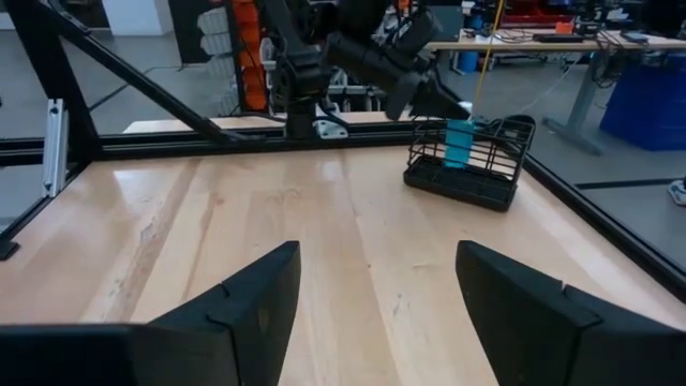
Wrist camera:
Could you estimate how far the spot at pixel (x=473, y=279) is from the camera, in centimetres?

Approximately 9 cm.

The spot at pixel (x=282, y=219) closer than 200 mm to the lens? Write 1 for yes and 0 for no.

0

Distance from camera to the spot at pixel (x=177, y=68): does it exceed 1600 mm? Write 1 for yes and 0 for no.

1

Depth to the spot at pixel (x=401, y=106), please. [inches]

16 in or so.

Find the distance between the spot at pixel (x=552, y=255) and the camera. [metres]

0.40 m, roughly.

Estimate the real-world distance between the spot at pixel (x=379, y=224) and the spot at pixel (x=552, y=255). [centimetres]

About 20 cm, straight-line.

